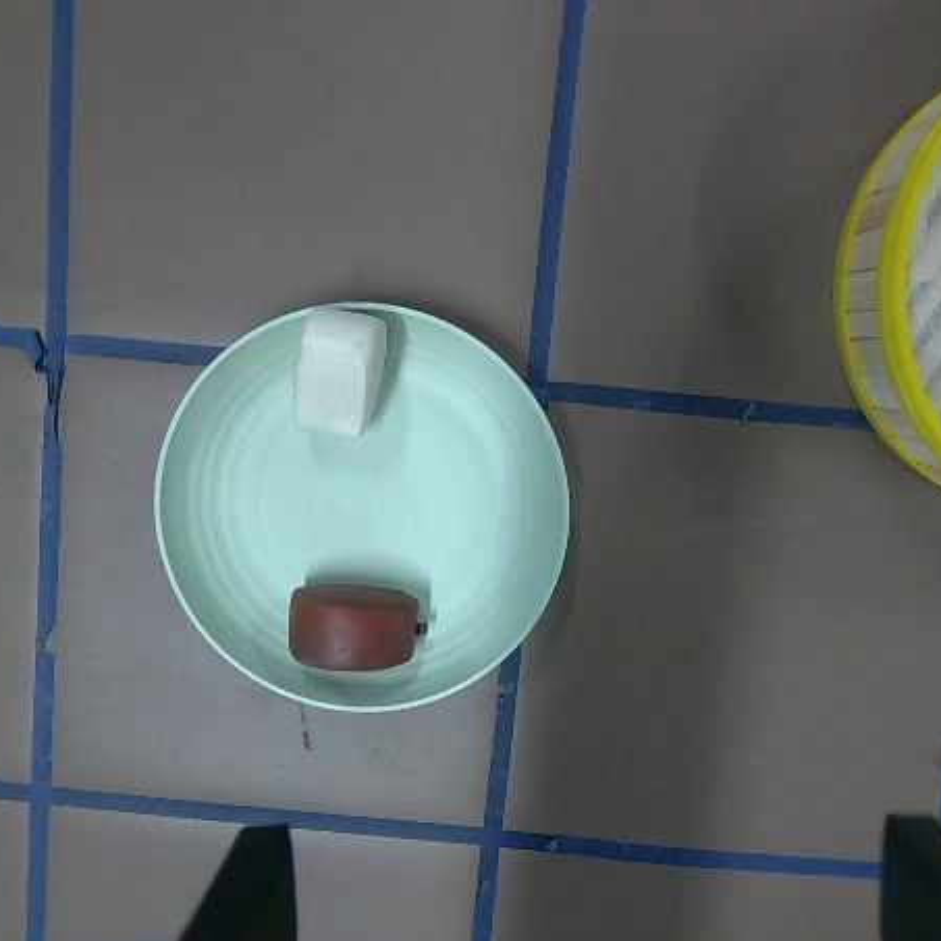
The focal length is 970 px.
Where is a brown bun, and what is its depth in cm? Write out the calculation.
Position in the image: (358, 628)
Endpoints: (357, 586), (357, 671)
Size in pixels = 671 - 586 = 85 px
Real size ≈ 4.2 cm
Depth = focal length * real size / size in pixels = 970 * 4.2 / 85 = 47.9 cm
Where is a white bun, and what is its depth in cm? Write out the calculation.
Position in the image: (345, 374)
Endpoints: (327, 432), (351, 312)
Size in pixels = sqrt((351 - 327)^2 + (432 - 312)^2) = 122 px
Real size ≈ 5.7 cm
Depth = focal length * real size / size in pixels = 970 * 5.7 / 122 = 45.3 cm
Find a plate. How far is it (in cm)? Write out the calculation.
Position in the image: (449, 487)
Endpoints: (154, 507), (570, 507)
Size in pixels = 570 - 154 = 416 px
Real size ≈ 20.0 cm
Depth = focal length * real size / size in pixels = 970 * 20.0 / 416 = 46.6 cm
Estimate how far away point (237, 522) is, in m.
0.487
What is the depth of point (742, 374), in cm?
48.1
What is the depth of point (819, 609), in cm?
50.9
